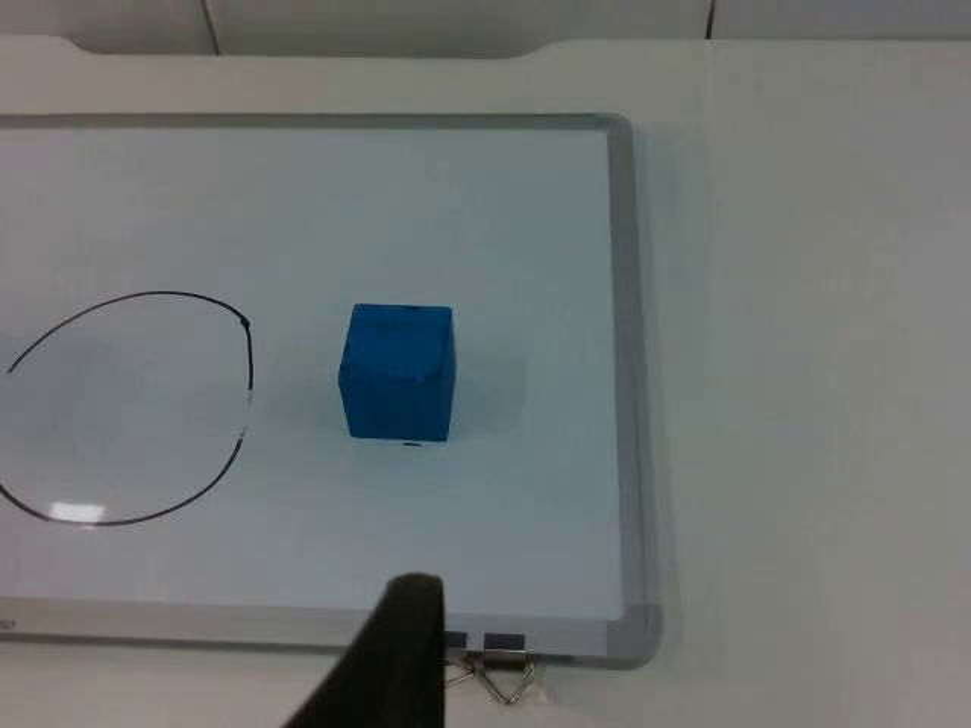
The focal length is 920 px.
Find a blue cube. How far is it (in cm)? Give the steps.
Position in the image: (396, 379)
Edge pixels: (394, 438), (399, 305)
Span in pixels = sqrt((399 - 394)^2 + (438 - 305)^2) = 133 px
Actual span ≈ 6.8 cm
Distance = focal length * actual span / span in pixels = 920 * 6.8 / 133 = 47.0 cm
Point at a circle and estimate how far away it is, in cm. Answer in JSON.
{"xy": [126, 402], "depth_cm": 50.3}
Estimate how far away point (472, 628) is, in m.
0.407
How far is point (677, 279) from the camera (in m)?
0.554
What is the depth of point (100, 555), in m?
0.444
